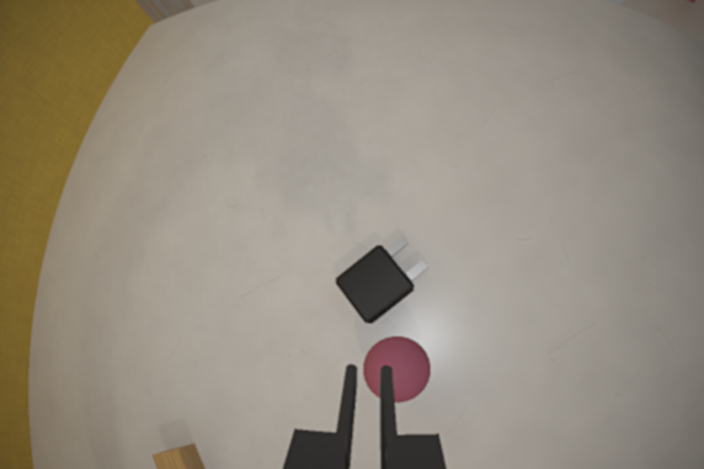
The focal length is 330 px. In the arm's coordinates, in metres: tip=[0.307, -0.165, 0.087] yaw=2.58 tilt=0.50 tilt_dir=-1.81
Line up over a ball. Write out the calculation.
Ball: at (403, 363)
Where the gripper would land: (385, 364)
Error right in the picture ~ 0.010 m
Error up in the picture ~ 0.001 m
Picture right, in the arm's axes = (cos(yaw), sin(yaw)) = (cos(2.58), sin(2.58)) = (-0.846, 0.533)
Picture up, in the arm's axes = (-sin(yaw), cos(yaw)) = (-0.533, -0.846)
Move = error right * picture right + error up * picture up = 0.010 * (-0.846, 0.533) + 0.001 * (-0.533, -0.846) = (-0.009, 0.004) m
Goal = tip + move = (0.307, -0.165) + (-0.009, 0.004) = (0.298, -0.161) m
Distance to move = sqrt((-0.009)**2 + 0.004**2) = 0.010 m
Lined up already (within 0.02 m)? 0.010 < 0.02, so yes
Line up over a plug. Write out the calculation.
Plug: at (378, 281)
Where the gripper would land: (385, 364)
Error right in the picture ~ -0.009 m
Error up in the picture ~ 0.052 m
Picture right, in the arm's axes = (cos(yaw), sin(yaw)) = (cos(2.58), sin(2.58)) = (-0.846, 0.533)
Picture up, in the arm's axes = (-sin(yaw), cos(yaw)) = (-0.533, -0.846)
Move = error right * picture right + error up * picture up = -0.009 * (-0.846, 0.533) + 0.052 * (-0.533, -0.846) = (-0.020, -0.049) m
Goal = tip + move = (0.307, -0.165) + (-0.020, -0.049) = (0.287, -0.214) m
Distance to move = sqrt((-0.020)**2 + (-0.049)**2) = 0.053 m
Lined up already (within 0.02 m)? 0.053 >= 0.02, so no
